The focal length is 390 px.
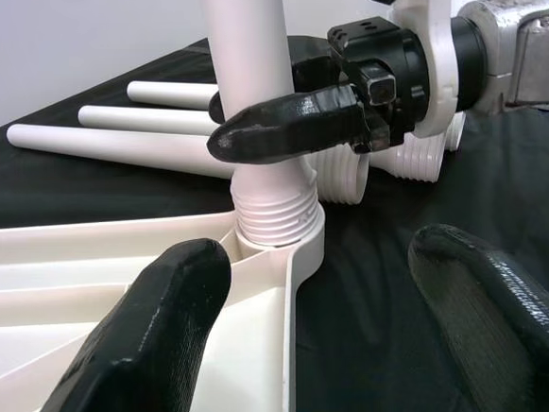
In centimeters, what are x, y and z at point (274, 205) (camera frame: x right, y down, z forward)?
(0.0, 0.0, 20.1)

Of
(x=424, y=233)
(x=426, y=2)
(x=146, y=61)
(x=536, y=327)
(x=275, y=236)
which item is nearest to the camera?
(x=536, y=327)

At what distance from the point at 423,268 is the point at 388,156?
0.597 ft

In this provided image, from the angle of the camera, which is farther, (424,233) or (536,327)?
(424,233)

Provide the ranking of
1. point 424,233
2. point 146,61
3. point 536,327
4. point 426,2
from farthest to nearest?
1. point 146,61
2. point 426,2
3. point 424,233
4. point 536,327

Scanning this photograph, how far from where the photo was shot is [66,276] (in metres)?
0.243

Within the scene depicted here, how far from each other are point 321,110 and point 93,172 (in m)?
0.266

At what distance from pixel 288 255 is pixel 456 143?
0.182 meters

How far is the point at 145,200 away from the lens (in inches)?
11.78

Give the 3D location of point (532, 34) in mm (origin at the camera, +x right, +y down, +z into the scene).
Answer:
(108, -72, 156)

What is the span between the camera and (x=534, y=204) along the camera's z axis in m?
0.250

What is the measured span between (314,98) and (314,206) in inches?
2.75

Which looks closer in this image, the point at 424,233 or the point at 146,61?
the point at 424,233

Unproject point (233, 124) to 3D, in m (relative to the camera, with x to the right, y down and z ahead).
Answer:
(-0.017, -0.035, 0.165)

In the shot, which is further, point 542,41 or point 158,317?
point 542,41

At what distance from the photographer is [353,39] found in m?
0.168

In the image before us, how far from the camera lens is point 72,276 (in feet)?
0.794

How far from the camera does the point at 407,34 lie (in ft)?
0.541

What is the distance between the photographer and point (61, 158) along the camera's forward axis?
38.4cm

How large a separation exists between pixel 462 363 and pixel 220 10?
0.503 ft

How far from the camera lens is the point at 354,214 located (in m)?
0.266

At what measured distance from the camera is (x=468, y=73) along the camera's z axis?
0.167m

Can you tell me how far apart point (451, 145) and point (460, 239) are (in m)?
0.245
